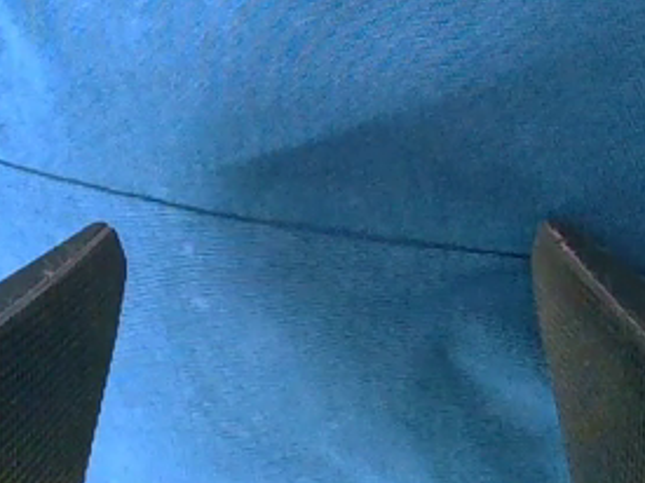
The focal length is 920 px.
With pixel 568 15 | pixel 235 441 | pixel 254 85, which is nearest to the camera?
pixel 568 15

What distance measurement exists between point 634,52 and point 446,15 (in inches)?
1.11

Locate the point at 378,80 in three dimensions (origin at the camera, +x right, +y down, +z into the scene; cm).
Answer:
(0.9, -2.6, 14.6)

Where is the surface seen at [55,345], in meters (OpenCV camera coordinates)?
(-0.035, 0.013, 0.123)

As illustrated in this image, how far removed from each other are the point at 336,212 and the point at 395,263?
0.044 feet

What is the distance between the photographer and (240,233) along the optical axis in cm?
17.1

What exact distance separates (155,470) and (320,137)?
0.086 metres

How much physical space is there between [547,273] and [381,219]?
0.103 ft

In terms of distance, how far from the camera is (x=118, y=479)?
21.2cm

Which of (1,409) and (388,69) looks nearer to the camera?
(1,409)

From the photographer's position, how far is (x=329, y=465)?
17.3 centimetres

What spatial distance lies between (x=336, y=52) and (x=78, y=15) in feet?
0.168

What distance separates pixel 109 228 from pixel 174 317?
34 mm

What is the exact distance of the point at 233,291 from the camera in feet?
0.569

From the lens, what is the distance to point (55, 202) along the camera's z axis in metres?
0.185

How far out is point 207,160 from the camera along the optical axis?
16.8 centimetres

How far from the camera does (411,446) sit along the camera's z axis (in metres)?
0.163

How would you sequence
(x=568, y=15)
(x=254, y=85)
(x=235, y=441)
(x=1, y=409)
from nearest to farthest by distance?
1. (x=1, y=409)
2. (x=568, y=15)
3. (x=254, y=85)
4. (x=235, y=441)

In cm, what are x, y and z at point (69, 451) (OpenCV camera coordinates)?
(-3.4, 2.8, 13.0)

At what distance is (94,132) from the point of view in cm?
17.5

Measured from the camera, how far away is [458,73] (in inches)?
5.52

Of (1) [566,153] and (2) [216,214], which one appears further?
(2) [216,214]

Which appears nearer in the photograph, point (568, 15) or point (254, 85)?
point (568, 15)
